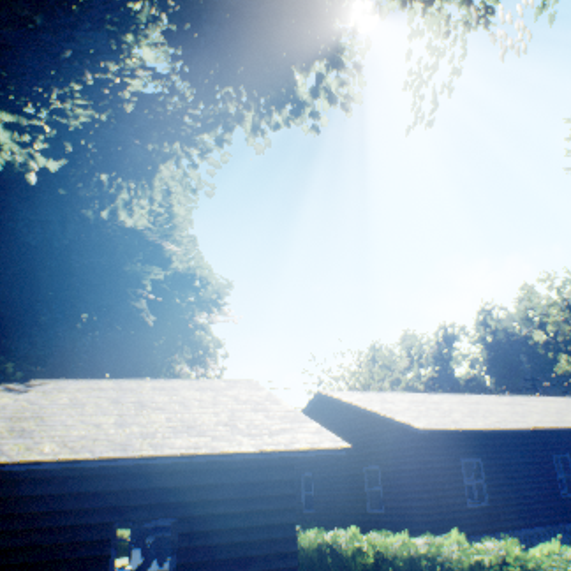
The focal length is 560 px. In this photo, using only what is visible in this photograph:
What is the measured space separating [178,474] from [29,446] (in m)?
2.49

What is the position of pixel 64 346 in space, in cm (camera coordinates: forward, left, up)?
(2834, 1065, -284)

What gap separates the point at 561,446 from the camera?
2325 cm

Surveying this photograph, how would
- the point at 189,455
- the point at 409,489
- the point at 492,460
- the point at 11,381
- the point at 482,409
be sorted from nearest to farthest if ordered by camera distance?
the point at 189,455 < the point at 11,381 < the point at 409,489 < the point at 492,460 < the point at 482,409

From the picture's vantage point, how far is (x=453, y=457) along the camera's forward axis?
20.5m

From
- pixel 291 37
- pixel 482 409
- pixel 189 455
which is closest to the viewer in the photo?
pixel 189 455

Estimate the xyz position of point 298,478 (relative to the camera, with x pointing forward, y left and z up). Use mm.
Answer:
(26624, -677, -8716)

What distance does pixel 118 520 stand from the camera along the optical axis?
968cm

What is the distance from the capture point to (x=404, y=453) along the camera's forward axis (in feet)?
66.5

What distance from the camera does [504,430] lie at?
20.4m

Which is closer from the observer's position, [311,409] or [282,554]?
[282,554]

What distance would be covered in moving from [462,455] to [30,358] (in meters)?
19.9

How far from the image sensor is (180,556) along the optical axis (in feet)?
32.1

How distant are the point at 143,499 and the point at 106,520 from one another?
622 millimetres

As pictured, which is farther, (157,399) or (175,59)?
(157,399)

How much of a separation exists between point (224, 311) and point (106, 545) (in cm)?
2312

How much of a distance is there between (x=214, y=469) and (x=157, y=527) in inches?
397

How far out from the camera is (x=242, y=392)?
14446 millimetres

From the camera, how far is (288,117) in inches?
415

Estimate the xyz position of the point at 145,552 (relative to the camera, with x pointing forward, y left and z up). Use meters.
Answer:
(18.66, 4.31, -8.25)

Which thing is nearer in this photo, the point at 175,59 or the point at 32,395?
the point at 175,59

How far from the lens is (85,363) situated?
3440 cm

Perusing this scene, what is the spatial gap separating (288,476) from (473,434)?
12.8 meters
